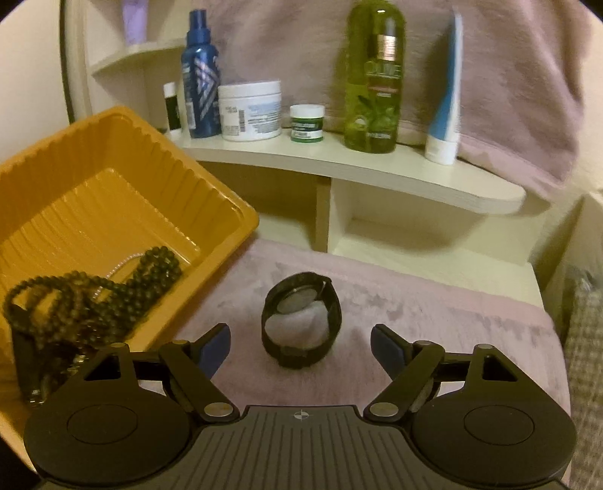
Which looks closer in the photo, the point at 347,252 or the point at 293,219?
the point at 347,252

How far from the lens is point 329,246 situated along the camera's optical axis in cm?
26.5

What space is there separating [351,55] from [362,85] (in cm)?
2.9

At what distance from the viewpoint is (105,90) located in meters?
0.273

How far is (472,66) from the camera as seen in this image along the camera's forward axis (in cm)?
16.4

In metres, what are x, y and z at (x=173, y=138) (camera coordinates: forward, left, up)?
(0.297, 0.155, 0.151)

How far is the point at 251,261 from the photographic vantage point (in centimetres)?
26.0

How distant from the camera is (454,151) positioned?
200mm

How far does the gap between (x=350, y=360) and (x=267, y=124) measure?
0.708ft

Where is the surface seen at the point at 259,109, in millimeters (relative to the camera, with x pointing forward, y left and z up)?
(232, 38, 141)

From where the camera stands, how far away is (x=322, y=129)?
0.790ft

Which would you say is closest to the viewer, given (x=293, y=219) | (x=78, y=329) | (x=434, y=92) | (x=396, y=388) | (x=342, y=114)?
(x=396, y=388)

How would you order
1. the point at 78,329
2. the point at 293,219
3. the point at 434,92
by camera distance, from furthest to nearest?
the point at 293,219 → the point at 434,92 → the point at 78,329

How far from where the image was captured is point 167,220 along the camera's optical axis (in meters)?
0.270

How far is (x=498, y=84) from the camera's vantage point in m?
0.162

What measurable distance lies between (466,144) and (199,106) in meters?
0.267

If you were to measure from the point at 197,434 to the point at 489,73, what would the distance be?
292 mm

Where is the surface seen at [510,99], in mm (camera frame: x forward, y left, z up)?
(163, -183, 142)

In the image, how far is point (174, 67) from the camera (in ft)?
0.970

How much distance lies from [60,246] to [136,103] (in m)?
0.276

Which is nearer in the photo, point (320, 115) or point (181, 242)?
point (320, 115)

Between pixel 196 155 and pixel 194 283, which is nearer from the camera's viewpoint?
pixel 194 283

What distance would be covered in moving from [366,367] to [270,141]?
0.682 feet
